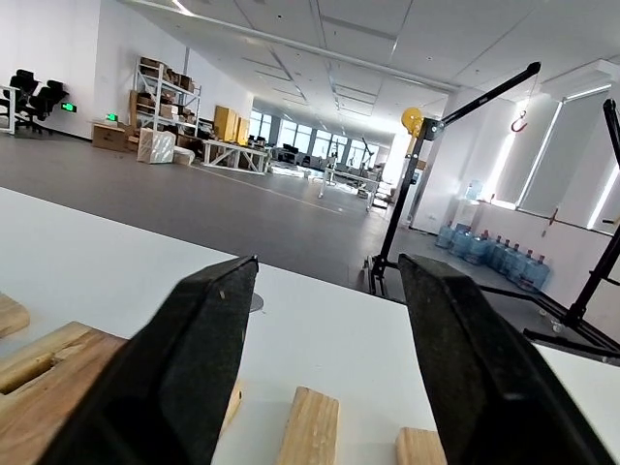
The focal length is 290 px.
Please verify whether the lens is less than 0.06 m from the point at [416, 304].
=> no
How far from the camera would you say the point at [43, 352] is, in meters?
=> about 0.194 m
